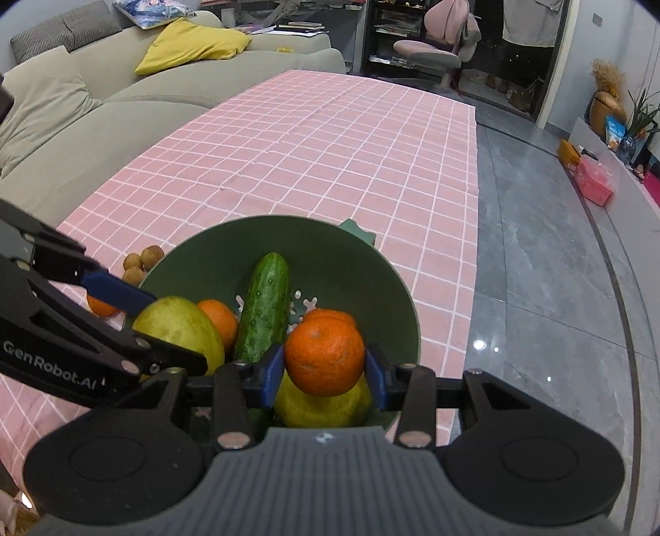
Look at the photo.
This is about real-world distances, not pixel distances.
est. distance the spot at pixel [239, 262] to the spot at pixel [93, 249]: 24.2 centimeters.
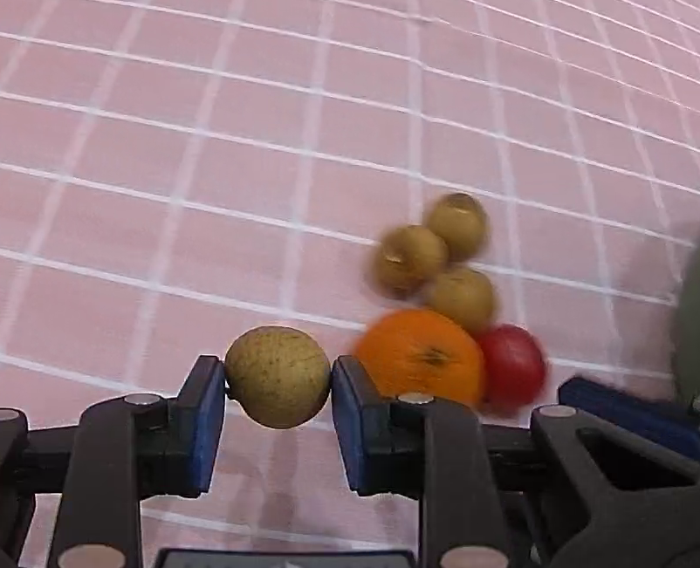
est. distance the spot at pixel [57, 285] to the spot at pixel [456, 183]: 17.3 centimeters.
